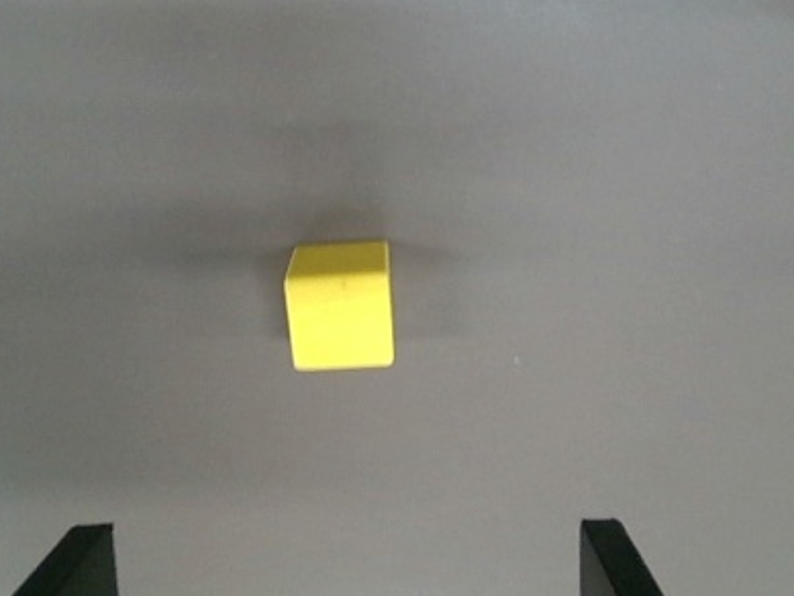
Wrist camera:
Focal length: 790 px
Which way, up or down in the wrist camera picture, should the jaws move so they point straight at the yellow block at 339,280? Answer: up
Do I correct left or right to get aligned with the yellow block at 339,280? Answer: left
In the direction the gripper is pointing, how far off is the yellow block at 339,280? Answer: 21.7 centimetres
